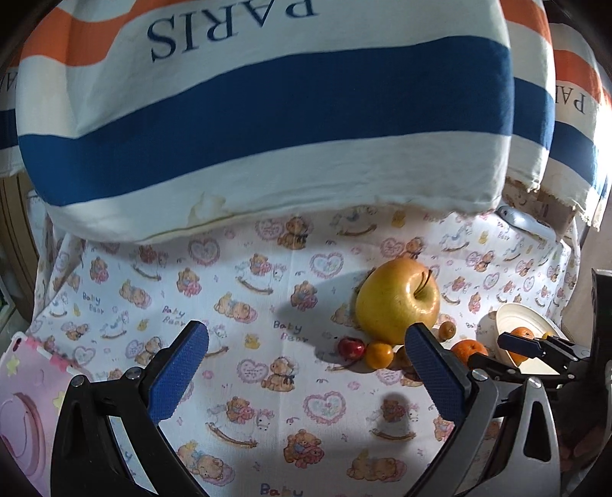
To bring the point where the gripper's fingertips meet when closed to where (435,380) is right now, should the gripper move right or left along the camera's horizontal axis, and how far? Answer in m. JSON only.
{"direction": "right", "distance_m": 0.051}

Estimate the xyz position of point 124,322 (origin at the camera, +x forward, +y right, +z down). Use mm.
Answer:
(211, -216, 81)

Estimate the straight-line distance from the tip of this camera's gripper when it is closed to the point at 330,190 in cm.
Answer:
7.9

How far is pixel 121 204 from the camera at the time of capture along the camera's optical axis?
0.132 metres

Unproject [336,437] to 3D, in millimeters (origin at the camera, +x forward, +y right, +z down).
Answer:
(143, 25, 143)

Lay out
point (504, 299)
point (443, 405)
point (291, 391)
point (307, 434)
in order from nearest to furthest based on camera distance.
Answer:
point (443, 405)
point (307, 434)
point (291, 391)
point (504, 299)

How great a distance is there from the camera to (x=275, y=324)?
242 millimetres

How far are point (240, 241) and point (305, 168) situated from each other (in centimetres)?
11.9

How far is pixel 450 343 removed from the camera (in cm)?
23.5

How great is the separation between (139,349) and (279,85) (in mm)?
261

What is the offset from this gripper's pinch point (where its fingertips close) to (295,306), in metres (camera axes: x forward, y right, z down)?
(0.126, -0.010, 0.023)

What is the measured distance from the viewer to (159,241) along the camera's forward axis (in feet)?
0.478

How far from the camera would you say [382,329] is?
0.663ft

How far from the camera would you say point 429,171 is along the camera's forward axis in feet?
0.378

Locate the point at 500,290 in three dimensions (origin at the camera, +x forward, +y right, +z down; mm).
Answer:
(285, 325, 58)

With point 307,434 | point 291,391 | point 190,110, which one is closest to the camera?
point 190,110

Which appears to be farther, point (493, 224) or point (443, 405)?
point (493, 224)

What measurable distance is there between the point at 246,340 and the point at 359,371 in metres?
0.115

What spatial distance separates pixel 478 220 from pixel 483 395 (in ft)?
0.810

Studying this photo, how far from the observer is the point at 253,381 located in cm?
18.1

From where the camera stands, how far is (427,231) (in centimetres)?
23.2

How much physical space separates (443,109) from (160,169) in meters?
0.183

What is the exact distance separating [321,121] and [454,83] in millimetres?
87

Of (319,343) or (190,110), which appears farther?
(319,343)

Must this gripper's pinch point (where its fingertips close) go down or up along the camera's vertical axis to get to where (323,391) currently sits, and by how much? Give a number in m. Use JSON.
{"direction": "down", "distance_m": 0.085}

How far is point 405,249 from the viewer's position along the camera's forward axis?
244 mm

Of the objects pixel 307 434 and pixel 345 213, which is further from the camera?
pixel 345 213
